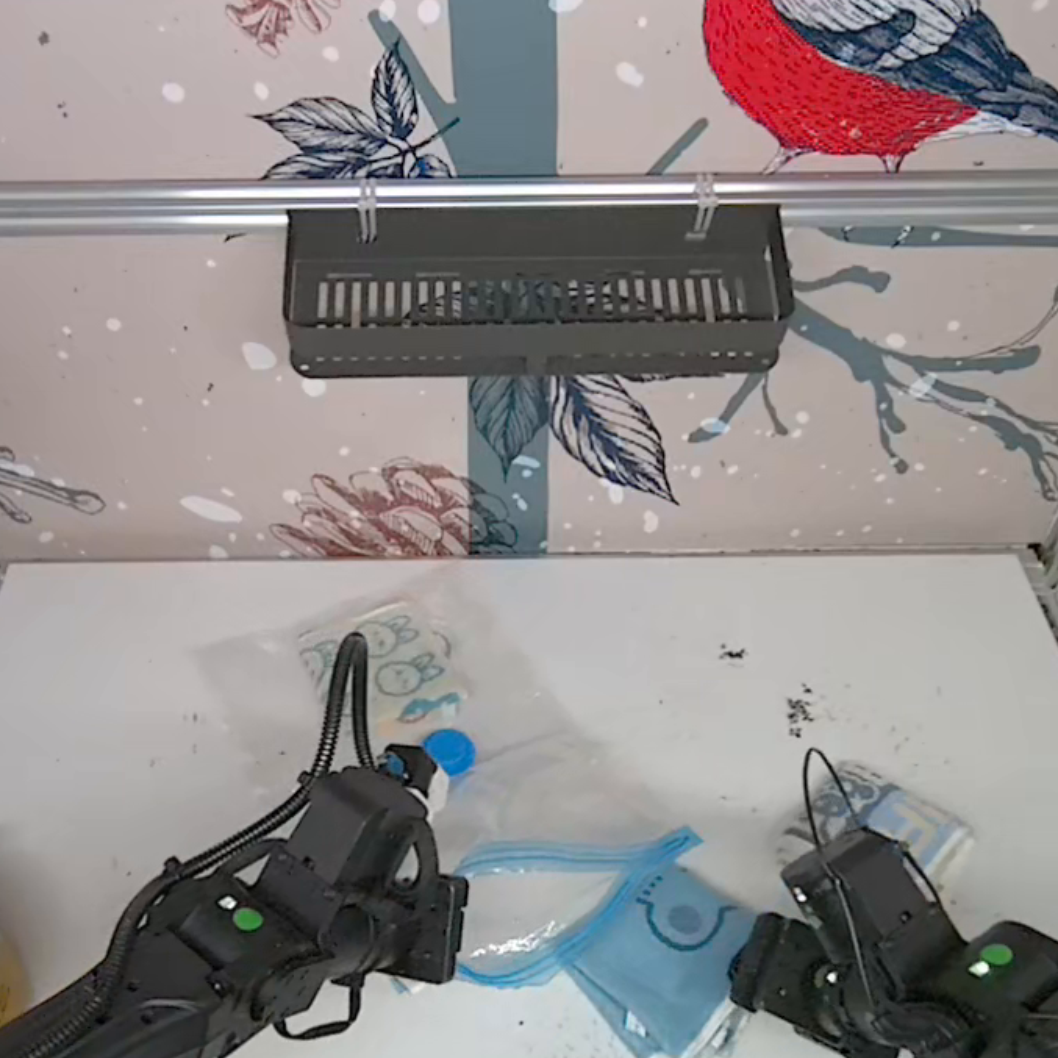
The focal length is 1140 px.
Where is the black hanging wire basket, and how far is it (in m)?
(369, 291), 0.954 m
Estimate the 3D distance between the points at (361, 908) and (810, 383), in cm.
73.2
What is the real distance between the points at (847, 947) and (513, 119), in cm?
68.8
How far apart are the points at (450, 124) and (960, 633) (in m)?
0.711
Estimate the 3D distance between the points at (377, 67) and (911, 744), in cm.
76.2
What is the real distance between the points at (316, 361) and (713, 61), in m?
0.391
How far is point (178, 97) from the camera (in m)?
0.907
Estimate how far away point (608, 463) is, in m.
1.203
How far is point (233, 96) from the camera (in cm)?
90.4
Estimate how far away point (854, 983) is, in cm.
69.5
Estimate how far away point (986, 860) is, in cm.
98.1
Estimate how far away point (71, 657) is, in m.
1.178
